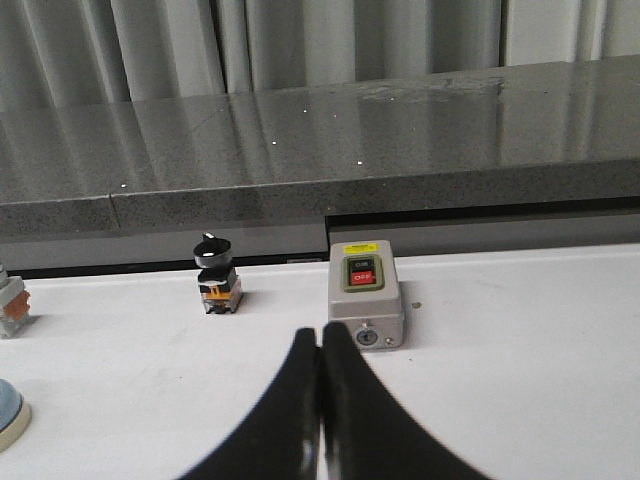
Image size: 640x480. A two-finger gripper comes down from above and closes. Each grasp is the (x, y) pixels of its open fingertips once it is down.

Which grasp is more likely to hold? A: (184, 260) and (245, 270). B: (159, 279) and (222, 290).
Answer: A

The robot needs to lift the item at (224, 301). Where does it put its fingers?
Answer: [[185, 271], [245, 258]]

